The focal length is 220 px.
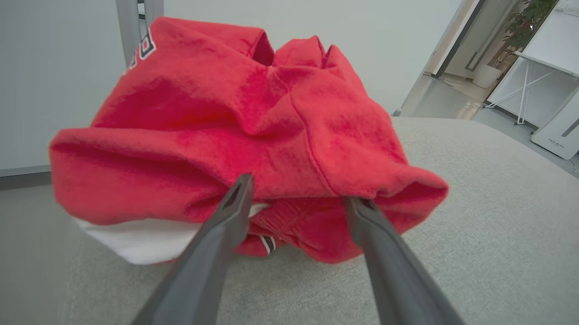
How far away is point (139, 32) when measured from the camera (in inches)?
17.19

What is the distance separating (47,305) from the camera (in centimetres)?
36.1

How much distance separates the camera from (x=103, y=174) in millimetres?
111

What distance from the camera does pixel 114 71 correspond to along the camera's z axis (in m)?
0.458

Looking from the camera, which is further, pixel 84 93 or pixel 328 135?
pixel 84 93

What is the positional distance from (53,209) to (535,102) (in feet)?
13.183

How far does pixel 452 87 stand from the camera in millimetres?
3344

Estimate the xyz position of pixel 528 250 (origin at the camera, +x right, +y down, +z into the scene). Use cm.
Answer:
(28.5, 10.5, 25.0)

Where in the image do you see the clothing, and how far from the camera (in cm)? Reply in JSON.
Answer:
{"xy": [253, 112], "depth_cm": 11.8}

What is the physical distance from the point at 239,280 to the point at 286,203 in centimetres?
8.5

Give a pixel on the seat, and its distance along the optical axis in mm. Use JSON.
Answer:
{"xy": [475, 190], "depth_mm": 323}

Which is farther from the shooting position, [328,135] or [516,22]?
[516,22]

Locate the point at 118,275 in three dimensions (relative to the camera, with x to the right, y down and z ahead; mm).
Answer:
(-126, 83, 158)

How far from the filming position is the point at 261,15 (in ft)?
1.686

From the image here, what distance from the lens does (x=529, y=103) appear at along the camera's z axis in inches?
97.91

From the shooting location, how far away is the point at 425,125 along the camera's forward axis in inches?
19.43

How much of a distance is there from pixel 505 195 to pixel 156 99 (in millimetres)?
472

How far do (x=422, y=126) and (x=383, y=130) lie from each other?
0.446 meters

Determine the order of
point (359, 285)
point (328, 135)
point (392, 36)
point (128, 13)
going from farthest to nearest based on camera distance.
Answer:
1. point (392, 36)
2. point (128, 13)
3. point (359, 285)
4. point (328, 135)
